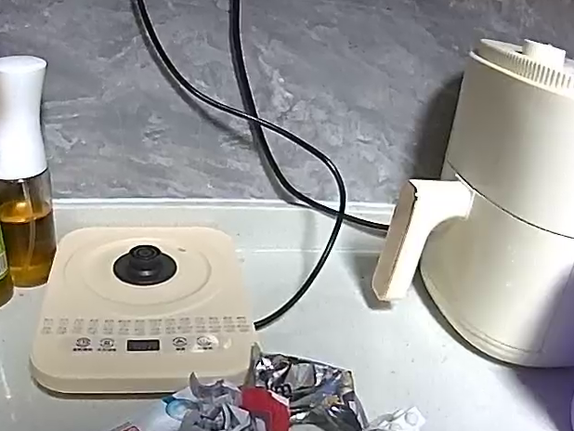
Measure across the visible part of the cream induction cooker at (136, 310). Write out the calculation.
Actual size ≈ 17.0 cm
Edge pixels: (42, 310), (249, 310)
Apparent size = 249 - 42 = 207 px
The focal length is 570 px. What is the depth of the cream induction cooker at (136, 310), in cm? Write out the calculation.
Depth = focal length * actual size / apparent size = 570 * 17.0 / 207 = 46.8 cm
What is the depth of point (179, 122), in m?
0.540
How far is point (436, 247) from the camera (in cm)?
52.7
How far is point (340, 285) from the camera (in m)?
0.569
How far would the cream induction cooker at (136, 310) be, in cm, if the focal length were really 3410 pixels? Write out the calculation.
Depth = focal length * actual size / apparent size = 3410 * 17.0 / 207 = 280.0 cm
